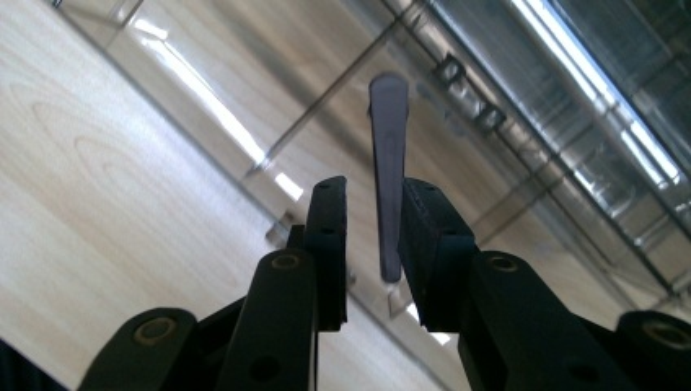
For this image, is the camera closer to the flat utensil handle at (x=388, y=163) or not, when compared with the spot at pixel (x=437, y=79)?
yep
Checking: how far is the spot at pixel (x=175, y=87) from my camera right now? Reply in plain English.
From the look of it, the spot at pixel (x=175, y=87) is 7.8 in from the camera.
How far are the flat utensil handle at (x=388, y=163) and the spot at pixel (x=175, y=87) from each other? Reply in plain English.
The estimated distance from the spot at pixel (x=175, y=87) to the flat utensil handle at (x=388, y=163) is 6.2 in.
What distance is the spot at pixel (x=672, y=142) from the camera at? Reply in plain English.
Looking through the camera, the spot at pixel (x=672, y=142) is about 7.5 in away.
